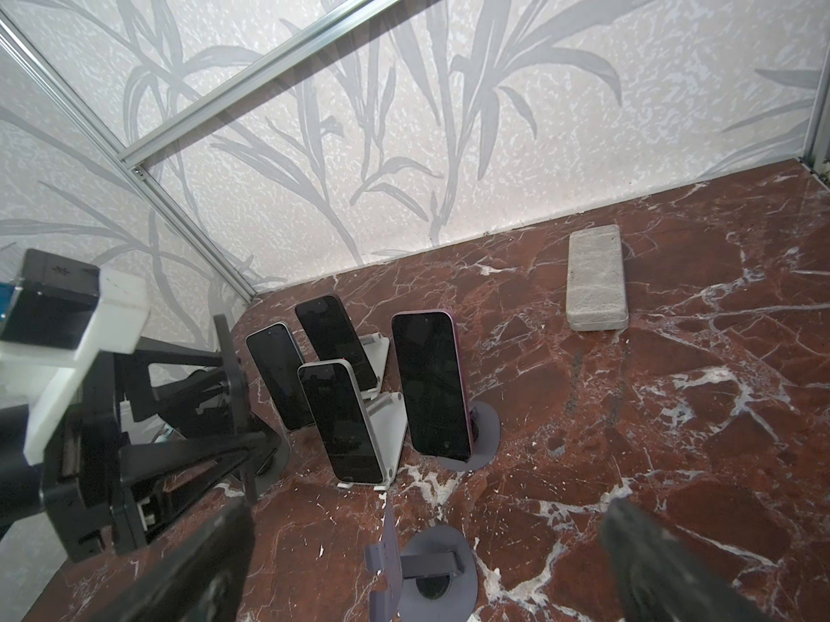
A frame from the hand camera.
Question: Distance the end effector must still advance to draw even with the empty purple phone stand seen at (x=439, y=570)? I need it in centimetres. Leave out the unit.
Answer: 12.1

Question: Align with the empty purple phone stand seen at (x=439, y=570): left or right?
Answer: right

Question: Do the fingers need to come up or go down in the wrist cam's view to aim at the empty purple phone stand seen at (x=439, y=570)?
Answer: down

